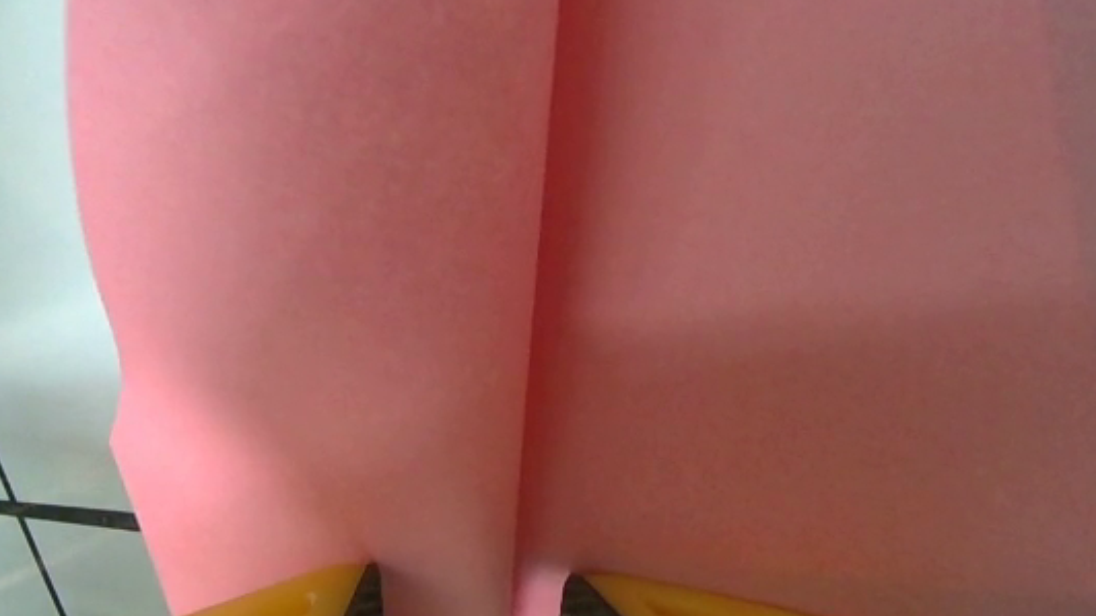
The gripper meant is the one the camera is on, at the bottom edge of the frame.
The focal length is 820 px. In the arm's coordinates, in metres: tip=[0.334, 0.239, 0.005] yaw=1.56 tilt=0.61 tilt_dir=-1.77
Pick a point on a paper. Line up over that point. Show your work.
Paper: pixel (637, 169)
Where the gripper would land: (489, 601)
Offset right in the picture ≈ 0.016 m
Offset up in the picture ≈ 0.051 m
Picture right, in the arm's axes = (cos(yaw), sin(yaw)) = (cos(1.56), sin(1.56)) = (0.011, 1.000)
Picture up, in the arm's axes = (-sin(yaw), cos(yaw)) = (-1.000, 0.011)
Move = offset right × picture right + offset up × picture up = 0.016 × (0.011, 1.000) + 0.051 × (-1.000, 0.011) = (-0.051, 0.017) m
Goal = tip + move = (0.334, 0.239) + (-0.051, 0.017) = (0.283, 0.256) m
Distance to move = √((-0.051)² + 0.017²) = 0.054 m
Lined up already (within 0.02 m)? 0.054 ≥ 0.02, so no
